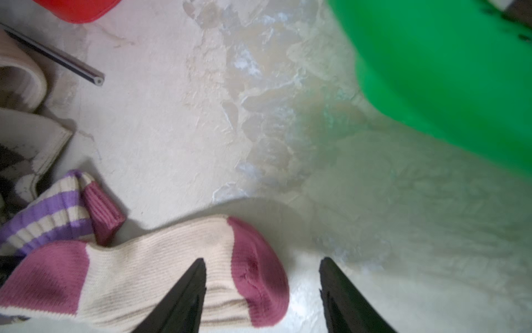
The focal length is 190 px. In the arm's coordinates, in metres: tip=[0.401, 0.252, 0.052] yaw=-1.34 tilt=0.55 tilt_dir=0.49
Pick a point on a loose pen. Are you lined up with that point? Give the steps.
Loose pen: pixel (57, 56)
Going straight down, the gripper lands at: (269, 255)
Gap right in the image ≈ -0.184 m
Gap up in the image ≈ 0.140 m
Image right, in the arm's axes = (cos(yaw), sin(yaw)) = (cos(-1.34), sin(-1.34)) = (0.229, -0.973)
Image up, in the arm's axes = (-sin(yaw), cos(yaw)) = (0.973, 0.229)
Move = gap right × image right + gap up × image up = -0.184 × (0.229, -0.973) + 0.140 × (0.973, 0.229) = (0.094, 0.211) m
Goal = tip + move = (0.401, 0.252) + (0.094, 0.211) = (0.495, 0.463) m
Length of the move = √(0.094² + 0.211²) = 0.231 m
Lined up (within 0.02 m)? 0.231 ≥ 0.02, so no
